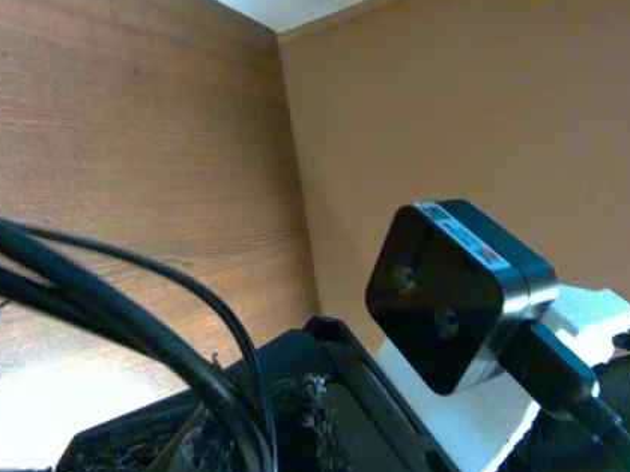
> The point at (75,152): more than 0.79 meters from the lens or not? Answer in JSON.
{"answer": false}
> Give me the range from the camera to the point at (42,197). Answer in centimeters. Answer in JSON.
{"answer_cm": 48.0}
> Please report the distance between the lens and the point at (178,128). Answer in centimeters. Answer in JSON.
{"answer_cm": 68.4}
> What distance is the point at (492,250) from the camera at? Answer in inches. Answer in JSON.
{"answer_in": 5.1}
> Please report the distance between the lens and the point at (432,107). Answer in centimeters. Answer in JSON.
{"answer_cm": 92.5}
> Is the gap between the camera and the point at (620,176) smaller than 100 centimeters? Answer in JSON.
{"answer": true}
